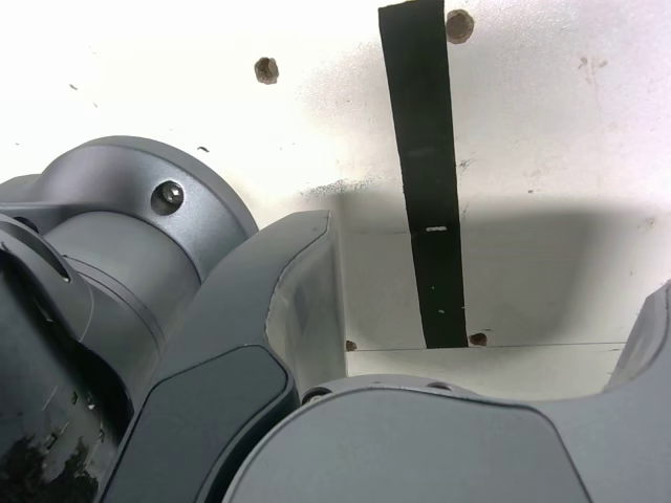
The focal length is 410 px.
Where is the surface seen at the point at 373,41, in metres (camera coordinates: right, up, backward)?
(0.013, 0.068, -0.131)

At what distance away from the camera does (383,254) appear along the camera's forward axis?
0.175m

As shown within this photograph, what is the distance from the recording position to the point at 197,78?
0.146 metres

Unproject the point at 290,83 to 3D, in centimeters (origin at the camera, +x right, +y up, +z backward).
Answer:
(-1.4, 5.9, -14.2)

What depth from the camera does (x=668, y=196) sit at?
0.143m

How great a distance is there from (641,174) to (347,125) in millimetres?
104

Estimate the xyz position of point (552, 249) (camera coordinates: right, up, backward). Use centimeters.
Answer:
(8.8, 0.1, -16.2)

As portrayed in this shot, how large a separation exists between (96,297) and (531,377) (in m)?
0.194

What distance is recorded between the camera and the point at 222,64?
0.142 metres

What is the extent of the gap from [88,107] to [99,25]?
3.2 cm

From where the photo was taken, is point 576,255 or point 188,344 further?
point 576,255

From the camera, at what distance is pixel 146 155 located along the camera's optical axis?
0.509ft

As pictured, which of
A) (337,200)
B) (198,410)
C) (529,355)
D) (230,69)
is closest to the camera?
(198,410)

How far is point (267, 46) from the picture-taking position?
13.6 centimetres

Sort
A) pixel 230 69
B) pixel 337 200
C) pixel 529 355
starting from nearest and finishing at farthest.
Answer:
1. pixel 230 69
2. pixel 337 200
3. pixel 529 355

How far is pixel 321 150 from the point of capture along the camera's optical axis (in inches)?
6.05

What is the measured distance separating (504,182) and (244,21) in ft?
0.348

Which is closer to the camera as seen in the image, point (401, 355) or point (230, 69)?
point (230, 69)

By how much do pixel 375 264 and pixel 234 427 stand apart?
124 millimetres

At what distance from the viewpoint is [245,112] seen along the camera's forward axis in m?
0.150

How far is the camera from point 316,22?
13.0 centimetres

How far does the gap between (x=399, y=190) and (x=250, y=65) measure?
0.230ft

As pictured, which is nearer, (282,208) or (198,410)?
(198,410)
